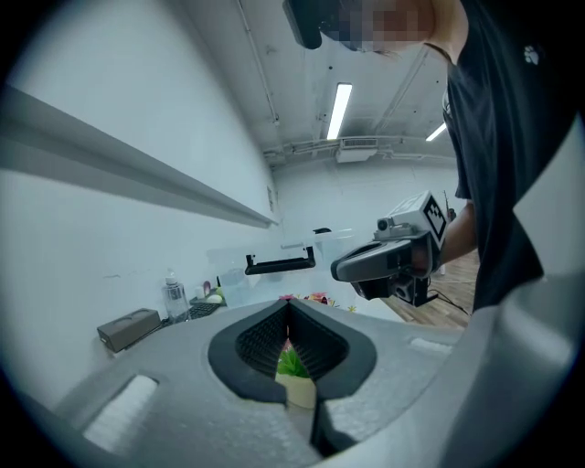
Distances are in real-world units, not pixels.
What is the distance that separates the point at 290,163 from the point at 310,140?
3.200 feet

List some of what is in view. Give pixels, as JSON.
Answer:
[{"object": "green leaf", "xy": [293, 363]}]

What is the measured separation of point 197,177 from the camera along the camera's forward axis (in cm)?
77.7

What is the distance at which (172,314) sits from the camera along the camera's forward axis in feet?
0.892

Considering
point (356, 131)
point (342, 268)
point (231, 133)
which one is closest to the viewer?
point (342, 268)

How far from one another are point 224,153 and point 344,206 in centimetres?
305.3

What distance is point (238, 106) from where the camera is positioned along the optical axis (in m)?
1.583

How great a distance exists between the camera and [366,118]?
7.203 feet

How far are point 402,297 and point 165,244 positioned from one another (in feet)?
3.204

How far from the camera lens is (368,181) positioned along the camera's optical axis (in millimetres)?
3326

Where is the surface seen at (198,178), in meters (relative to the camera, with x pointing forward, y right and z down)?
(0.788, -0.610, -0.347)

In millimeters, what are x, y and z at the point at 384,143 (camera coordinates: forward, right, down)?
(2796, 2411, -2265)

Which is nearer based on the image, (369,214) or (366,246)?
(366,246)

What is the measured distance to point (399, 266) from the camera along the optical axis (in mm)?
148

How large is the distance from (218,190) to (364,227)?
3.376m

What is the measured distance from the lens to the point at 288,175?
3729 mm

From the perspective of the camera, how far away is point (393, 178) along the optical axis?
10.501ft
